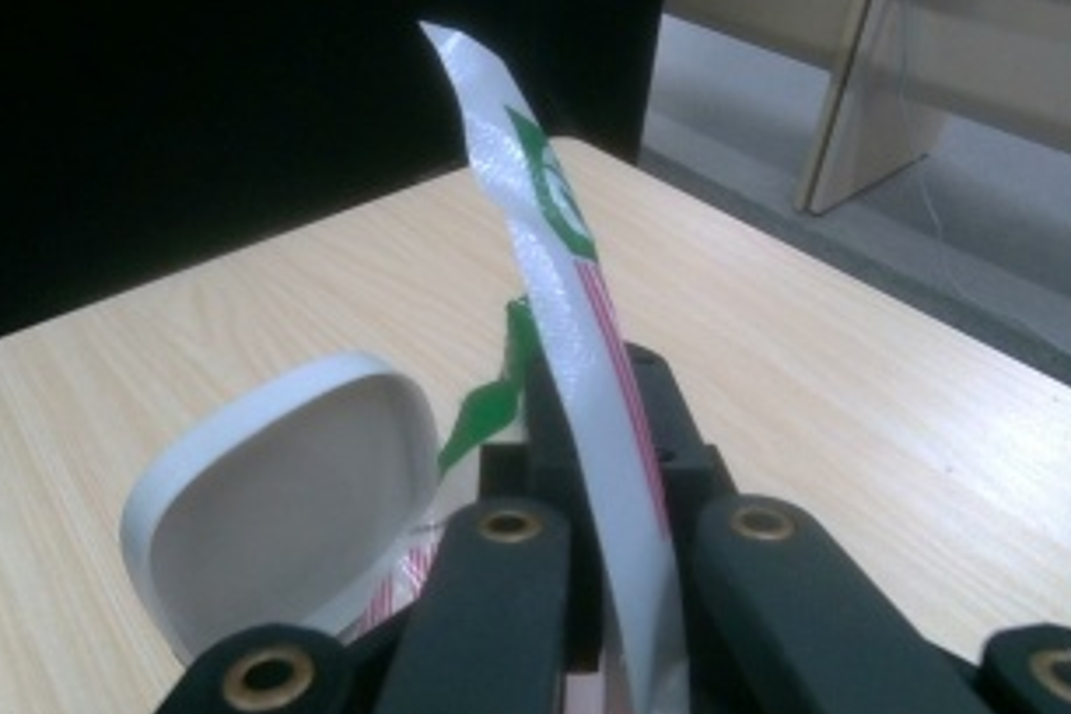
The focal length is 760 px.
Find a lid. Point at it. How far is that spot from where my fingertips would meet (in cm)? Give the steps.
Where the fingertips would meet: at (577, 391), depth ≈ 11.2 cm
Lid: at (274, 505), depth ≈ 16.4 cm
Forward = object depth - fingertip depth = 16.4 - 11.2 = 5.2 cm
Right of the fingertips ≈ -6.1 cm
Down from the fingertips ≈ 2.8 cm
Total distance = √(forward² + right² + down²) = √(5.2² + (-6.1)² + 2.8²) = 8.5 cm
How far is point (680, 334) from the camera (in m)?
0.460
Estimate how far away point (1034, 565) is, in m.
0.341
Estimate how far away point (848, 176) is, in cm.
175.7
